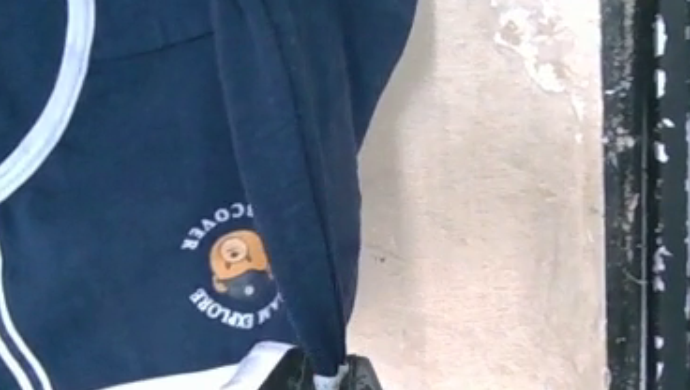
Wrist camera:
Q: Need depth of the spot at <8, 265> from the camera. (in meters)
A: approximately 0.260 meters
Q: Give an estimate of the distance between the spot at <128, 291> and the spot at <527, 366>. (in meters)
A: approximately 0.128 meters
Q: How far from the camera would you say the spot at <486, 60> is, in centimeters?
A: approximately 24.9 centimeters
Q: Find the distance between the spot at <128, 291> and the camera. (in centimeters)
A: approximately 25.7 centimeters
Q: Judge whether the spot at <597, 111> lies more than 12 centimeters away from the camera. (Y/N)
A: Y
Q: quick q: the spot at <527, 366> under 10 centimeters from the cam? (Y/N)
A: N
